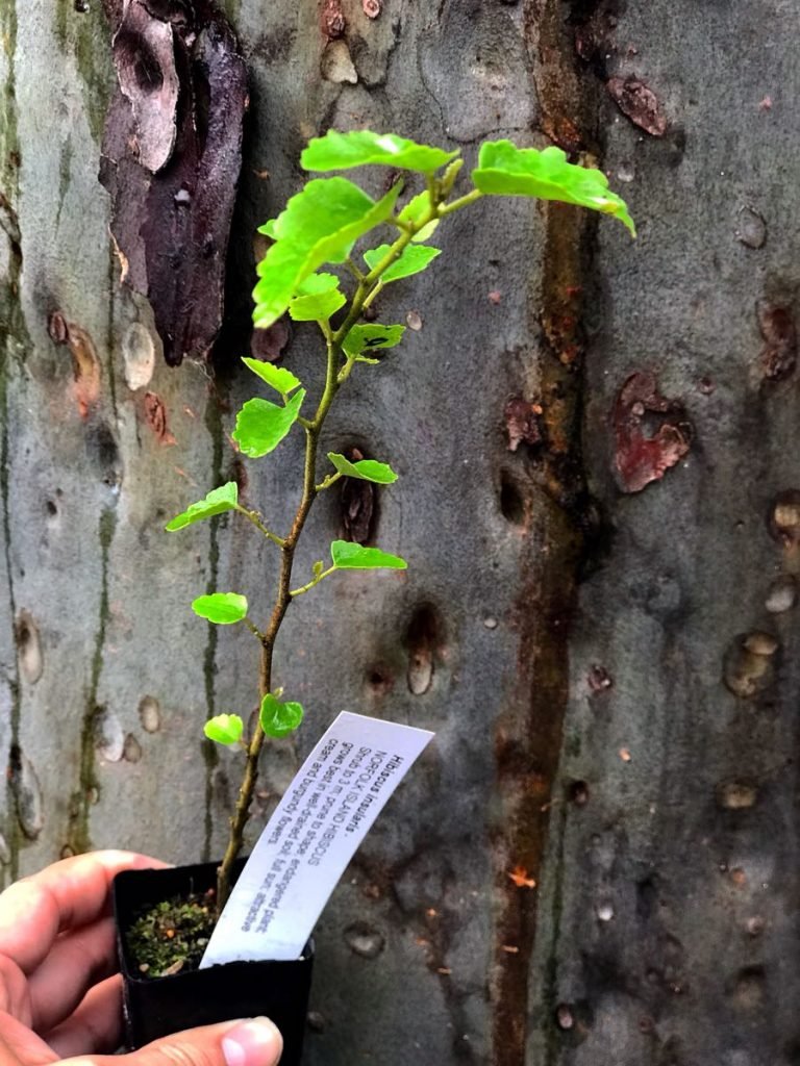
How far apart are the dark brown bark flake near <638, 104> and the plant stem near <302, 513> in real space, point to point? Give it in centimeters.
Approximately 16.9 cm
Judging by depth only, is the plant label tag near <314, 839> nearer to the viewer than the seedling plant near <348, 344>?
No
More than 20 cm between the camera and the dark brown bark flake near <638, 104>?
Yes
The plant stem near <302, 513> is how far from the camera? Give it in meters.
Approximately 0.416 m
